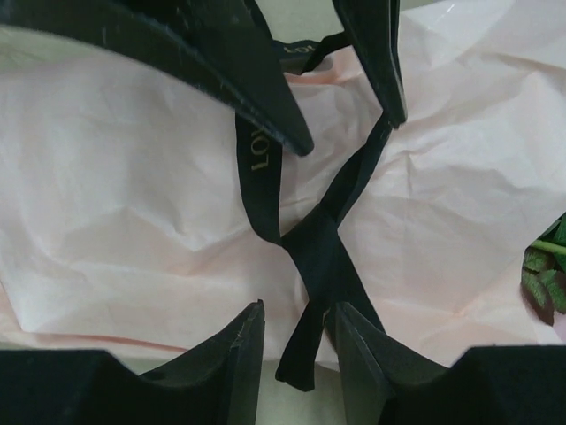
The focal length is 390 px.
[request] Could you check if point (331, 139) is closer to the camera than 8 cm? Write 1 for yes and 0 for no.
[reply] 0
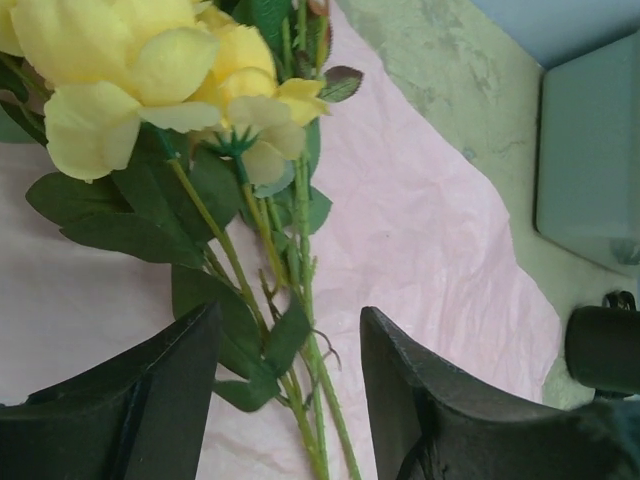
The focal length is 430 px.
[request] Could you check if point (71, 248) is closer to the camera than 43 cm? Write 1 for yes and 0 for no.
[reply] 1
